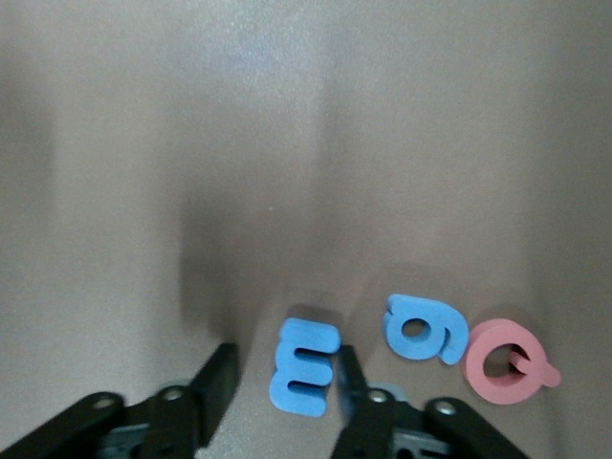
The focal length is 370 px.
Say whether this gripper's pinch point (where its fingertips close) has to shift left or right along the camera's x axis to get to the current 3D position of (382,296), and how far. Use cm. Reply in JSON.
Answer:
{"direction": "right", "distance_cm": 4.0}

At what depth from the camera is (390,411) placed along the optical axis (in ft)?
0.354

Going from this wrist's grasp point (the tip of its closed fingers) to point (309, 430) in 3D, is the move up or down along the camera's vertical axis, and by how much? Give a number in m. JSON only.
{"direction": "down", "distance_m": 0.021}

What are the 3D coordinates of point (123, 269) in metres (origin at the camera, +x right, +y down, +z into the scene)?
(-0.076, 0.015, 0.151)

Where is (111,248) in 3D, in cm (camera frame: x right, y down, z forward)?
(-8.1, 0.6, 15.1)

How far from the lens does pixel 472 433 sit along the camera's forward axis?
0.317 ft

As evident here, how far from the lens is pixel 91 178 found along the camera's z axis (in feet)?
0.488

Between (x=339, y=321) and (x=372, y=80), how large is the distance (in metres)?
0.097

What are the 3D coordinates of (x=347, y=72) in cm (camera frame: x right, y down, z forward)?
(1.5, -6.3, 14.4)

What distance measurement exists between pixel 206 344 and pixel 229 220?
53 millimetres

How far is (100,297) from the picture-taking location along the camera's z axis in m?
0.152

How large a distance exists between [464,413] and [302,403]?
0.214 ft

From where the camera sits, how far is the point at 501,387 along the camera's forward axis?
0.146m

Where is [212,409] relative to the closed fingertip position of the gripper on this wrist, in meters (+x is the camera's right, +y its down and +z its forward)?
(-0.024, 0.000, -0.034)

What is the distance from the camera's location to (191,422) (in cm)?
9.5

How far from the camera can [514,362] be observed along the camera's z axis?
149 mm

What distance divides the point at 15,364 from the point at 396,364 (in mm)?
160

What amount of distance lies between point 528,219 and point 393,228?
2.14 inches

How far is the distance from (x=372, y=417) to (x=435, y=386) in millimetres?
63

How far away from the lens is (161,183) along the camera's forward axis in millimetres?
149

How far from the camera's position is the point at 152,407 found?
110 millimetres

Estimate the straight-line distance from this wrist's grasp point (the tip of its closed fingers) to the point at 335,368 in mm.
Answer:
25
